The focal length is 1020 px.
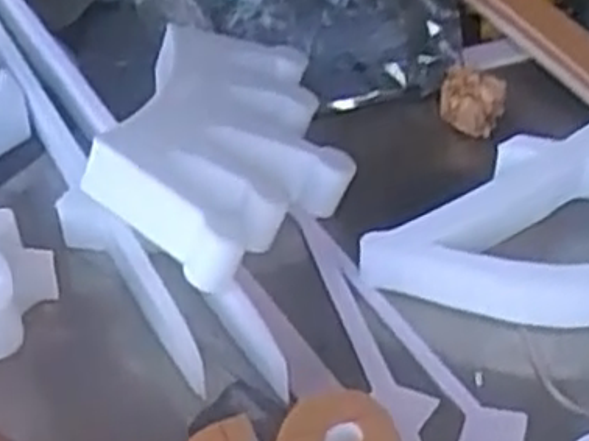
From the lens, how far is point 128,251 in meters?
0.68

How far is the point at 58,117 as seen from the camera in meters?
0.82

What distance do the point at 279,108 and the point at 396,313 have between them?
7.70 inches

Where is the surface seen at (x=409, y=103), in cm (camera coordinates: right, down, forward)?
(9.7, -9.8, 86.6)

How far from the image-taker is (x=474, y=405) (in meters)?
0.64

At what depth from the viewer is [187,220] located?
63.1 cm

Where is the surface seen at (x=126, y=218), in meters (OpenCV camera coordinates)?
(-0.107, -0.001, 0.657)

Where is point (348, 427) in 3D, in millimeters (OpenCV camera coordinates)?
(28, 107, 520)

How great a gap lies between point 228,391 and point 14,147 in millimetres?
304

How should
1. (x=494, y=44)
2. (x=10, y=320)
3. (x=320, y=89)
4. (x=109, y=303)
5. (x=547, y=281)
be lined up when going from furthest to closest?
1. (x=494, y=44)
2. (x=320, y=89)
3. (x=109, y=303)
4. (x=547, y=281)
5. (x=10, y=320)

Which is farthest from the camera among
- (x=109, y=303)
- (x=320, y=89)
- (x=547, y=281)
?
(x=320, y=89)

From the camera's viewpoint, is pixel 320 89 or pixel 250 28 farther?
pixel 250 28

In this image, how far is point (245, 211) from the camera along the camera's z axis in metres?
0.69

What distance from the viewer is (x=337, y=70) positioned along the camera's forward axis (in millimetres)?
869

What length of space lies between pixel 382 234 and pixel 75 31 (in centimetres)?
46.0

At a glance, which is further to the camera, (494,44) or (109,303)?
(494,44)

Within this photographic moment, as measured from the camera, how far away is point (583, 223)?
2.444 ft

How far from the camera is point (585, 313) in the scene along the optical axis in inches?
27.06

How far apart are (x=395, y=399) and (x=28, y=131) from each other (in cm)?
37.8

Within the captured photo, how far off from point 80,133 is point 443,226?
1.017 ft

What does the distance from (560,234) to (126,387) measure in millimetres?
332

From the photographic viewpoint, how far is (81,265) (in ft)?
2.43

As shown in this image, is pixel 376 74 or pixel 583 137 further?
pixel 376 74
